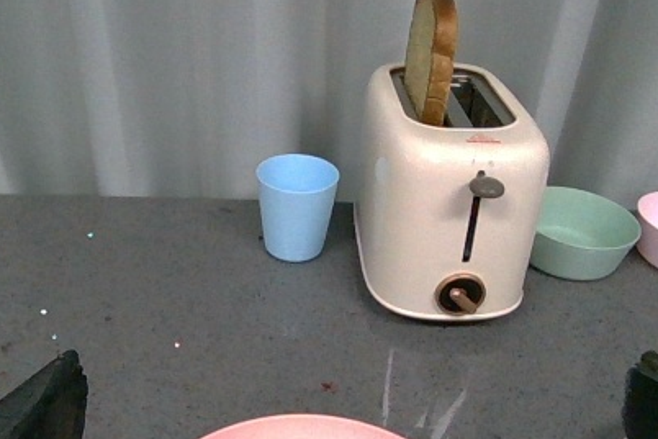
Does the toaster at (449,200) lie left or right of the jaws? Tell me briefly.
I'd say right.

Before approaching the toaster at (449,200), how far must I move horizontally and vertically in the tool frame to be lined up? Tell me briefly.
It's 10.6cm to the right and 14.7cm down.

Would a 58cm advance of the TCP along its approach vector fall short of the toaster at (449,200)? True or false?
false

